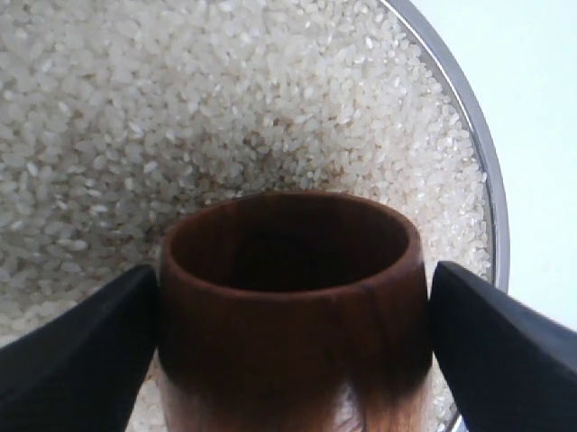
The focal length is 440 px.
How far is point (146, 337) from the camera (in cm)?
11.0
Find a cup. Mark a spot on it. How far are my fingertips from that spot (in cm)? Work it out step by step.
Where the fingertips would meet: at (293, 322), depth ≈ 12.0 cm
Cup: at (293, 325), depth ≈ 8.2 cm
Forward = object depth - fingertip depth = 8.2 - 12.0 = -3.8 cm
Right of the fingertips ≈ -0.1 cm
Down from the fingertips ≈ -1.0 cm
Straight-line distance = √(forward² + right² + down²) = √((-3.8)² + (-0.1)² + (-1.0)²) = 3.9 cm
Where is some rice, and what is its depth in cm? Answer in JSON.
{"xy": [181, 108], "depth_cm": 12.8}
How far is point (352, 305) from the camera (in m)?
0.085
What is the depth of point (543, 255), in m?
0.233
